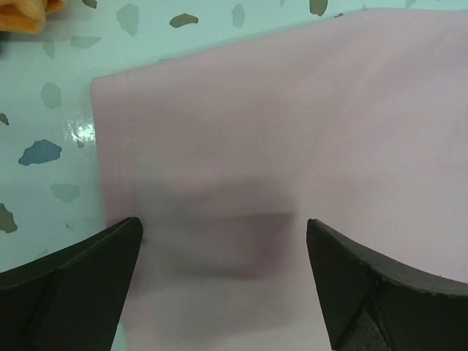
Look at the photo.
Question: How far away from the fingertips is the orange cloth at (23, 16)?
Answer: 12.4 centimetres

